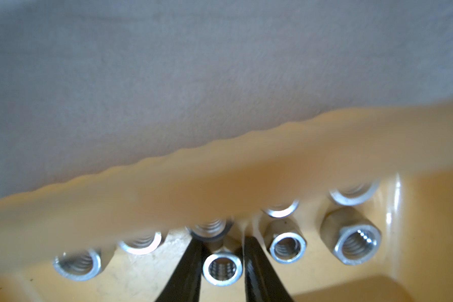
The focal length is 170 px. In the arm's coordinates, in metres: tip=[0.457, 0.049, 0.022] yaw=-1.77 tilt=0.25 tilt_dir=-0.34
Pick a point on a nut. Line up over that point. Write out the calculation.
Nut: pixel (222, 256)
Where the gripper would land: (225, 248)
Error right in the image ≈ -0.002 m
Error up in the image ≈ 0.005 m, after correcting for the viewing angle (in raw pixels, the point is below the landing spot)
Image right, in the arm's axes = (cos(yaw), sin(yaw)) = (cos(-1.77), sin(-1.77)) = (-0.198, -0.980)
Image up, in the arm's axes = (-sin(yaw), cos(yaw)) = (0.980, -0.198)
Move = error right × image right + error up × image up = -0.002 × (-0.198, -0.980) + 0.005 × (0.980, -0.198) = (0.005, 0.001) m
Target = tip + move = (0.457, 0.049) + (0.005, 0.001) = (0.462, 0.050) m
Length of the move = √(0.005² + 0.001²) = 0.005 m
Lined up before moving (within 0.02 m)? 0.005 < 0.02, so yes
